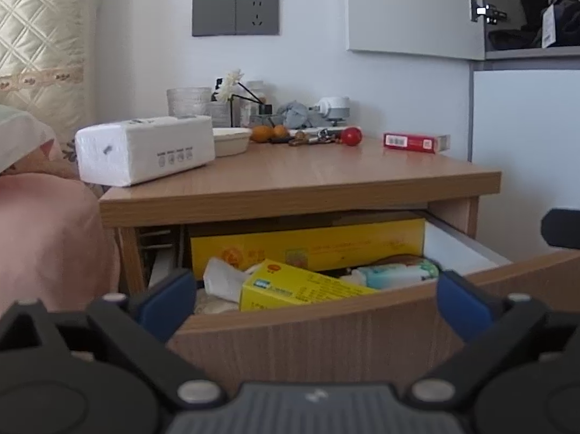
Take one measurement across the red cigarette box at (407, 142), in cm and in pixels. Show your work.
Actual size: about 9.8 cm
Edge pixels: (383, 141), (449, 144)
Size in the image = sqrt((449 - 383)^2 + (144 - 141)^2) = 66 px
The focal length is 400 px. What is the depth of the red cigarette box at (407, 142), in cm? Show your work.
Distance = focal length * actual size / size in the image = 400 * 9.8 / 66 = 59.4 cm
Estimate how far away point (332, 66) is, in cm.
80.7
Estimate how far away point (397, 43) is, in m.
0.817
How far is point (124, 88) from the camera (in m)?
0.689
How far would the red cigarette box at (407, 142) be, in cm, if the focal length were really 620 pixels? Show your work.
Distance = focal length * actual size / size in the image = 620 * 9.8 / 66 = 92.1 cm
